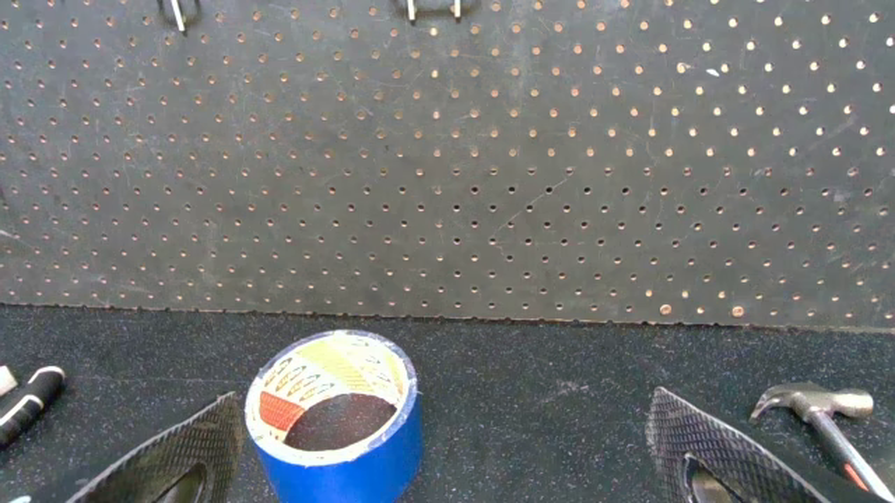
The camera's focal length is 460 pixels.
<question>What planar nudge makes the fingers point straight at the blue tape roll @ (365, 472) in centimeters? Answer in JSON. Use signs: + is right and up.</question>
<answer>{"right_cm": -3.9, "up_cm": -11.8}</answer>
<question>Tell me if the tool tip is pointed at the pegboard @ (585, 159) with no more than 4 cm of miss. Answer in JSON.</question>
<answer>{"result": false}</answer>
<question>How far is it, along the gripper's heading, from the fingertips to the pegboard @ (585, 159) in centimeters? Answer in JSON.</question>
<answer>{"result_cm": 22.5}</answer>
